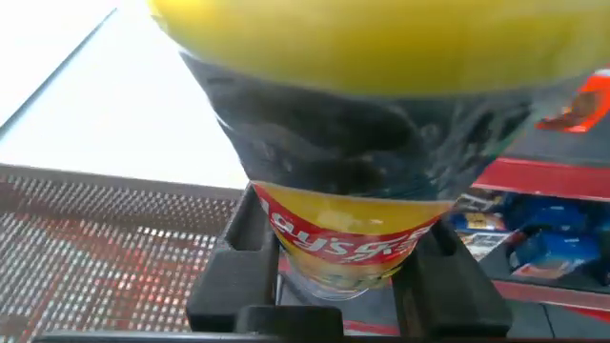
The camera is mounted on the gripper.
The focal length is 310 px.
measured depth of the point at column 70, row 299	39.4 centimetres
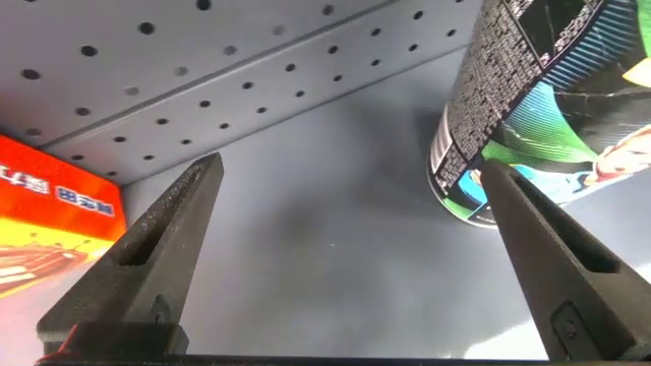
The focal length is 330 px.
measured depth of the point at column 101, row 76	14.3 centimetres
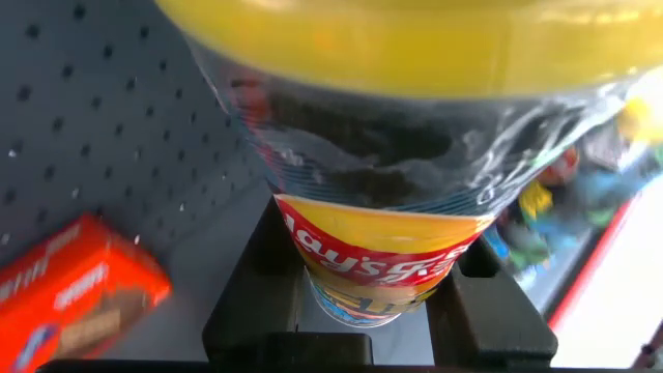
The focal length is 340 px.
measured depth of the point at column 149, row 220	29.7 centimetres
